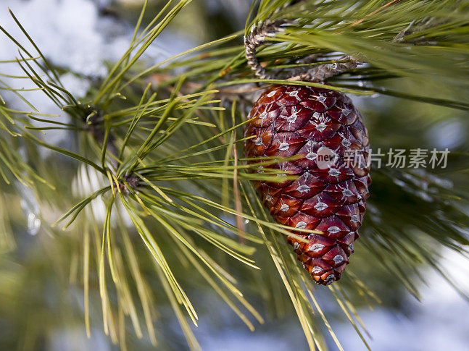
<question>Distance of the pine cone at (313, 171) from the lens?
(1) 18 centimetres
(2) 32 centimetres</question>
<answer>(1) 18 centimetres</answer>
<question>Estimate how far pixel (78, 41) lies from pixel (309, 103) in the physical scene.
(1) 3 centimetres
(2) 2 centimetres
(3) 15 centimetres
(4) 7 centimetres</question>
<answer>(3) 15 centimetres</answer>
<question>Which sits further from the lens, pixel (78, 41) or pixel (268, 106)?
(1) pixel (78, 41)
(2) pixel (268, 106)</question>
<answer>(1) pixel (78, 41)</answer>
